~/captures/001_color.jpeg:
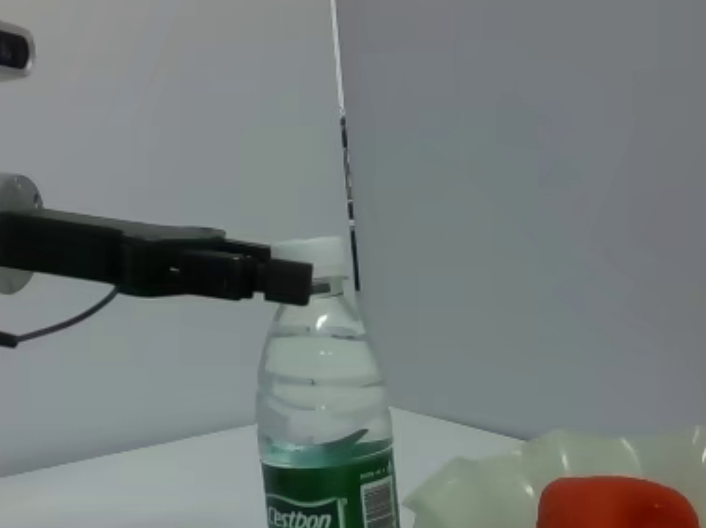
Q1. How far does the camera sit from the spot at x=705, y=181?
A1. about 26.6 inches

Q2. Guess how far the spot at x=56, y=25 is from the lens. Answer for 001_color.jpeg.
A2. about 34.7 inches

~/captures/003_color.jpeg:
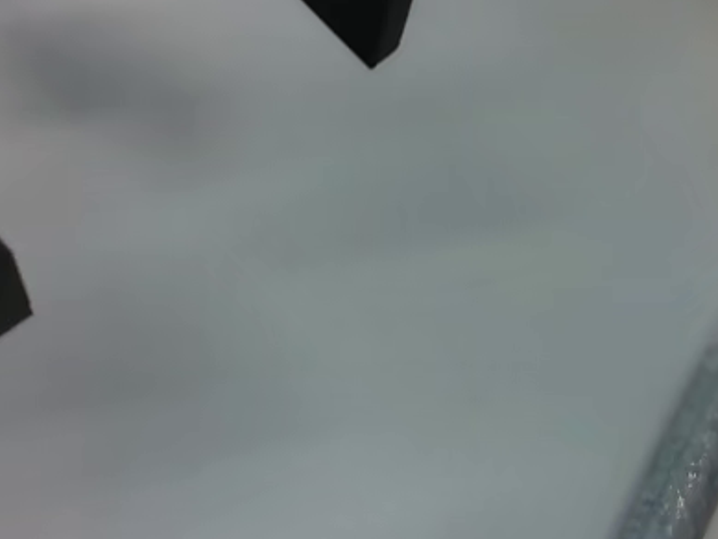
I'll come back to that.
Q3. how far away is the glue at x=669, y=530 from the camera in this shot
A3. about 7.6 inches

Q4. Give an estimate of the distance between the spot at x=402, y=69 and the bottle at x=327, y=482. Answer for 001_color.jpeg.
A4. about 20.2 inches

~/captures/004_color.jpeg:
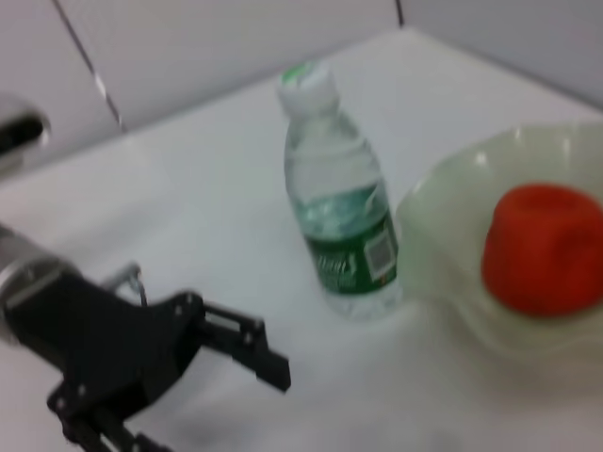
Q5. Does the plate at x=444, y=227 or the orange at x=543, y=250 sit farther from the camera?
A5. the plate

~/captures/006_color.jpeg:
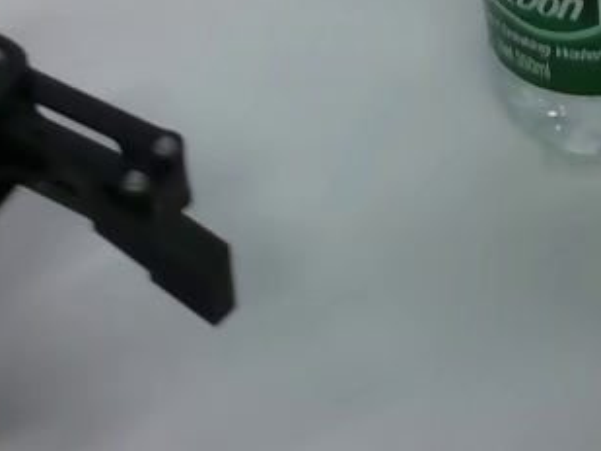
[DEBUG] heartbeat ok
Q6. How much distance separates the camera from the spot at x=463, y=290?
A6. about 11.4 inches

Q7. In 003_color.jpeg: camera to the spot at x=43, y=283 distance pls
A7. about 9.0 inches

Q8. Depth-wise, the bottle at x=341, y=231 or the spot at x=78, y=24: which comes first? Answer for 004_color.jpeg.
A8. the bottle at x=341, y=231

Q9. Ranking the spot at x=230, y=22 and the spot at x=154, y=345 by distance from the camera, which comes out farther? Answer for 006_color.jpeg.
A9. the spot at x=230, y=22

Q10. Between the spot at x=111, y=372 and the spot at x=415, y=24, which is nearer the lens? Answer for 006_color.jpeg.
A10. the spot at x=111, y=372

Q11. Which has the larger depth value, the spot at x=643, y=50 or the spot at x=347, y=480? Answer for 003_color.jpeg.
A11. the spot at x=643, y=50

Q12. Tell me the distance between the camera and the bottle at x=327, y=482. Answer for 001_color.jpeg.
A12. about 18.4 inches

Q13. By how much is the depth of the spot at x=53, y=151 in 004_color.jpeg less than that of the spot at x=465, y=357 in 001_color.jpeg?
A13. 6.3 inches

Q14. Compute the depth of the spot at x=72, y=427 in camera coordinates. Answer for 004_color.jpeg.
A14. about 9.6 inches

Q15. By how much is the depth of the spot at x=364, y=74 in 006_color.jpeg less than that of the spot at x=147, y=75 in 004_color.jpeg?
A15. 15.2 inches

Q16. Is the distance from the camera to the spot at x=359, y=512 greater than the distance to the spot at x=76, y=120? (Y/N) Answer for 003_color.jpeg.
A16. N

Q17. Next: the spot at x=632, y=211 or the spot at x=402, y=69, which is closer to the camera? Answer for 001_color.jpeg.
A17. the spot at x=632, y=211

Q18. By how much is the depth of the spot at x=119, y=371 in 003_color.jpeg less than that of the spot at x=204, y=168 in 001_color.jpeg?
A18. 28.5 inches

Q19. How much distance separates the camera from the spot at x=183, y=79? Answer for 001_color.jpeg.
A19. about 36.7 inches

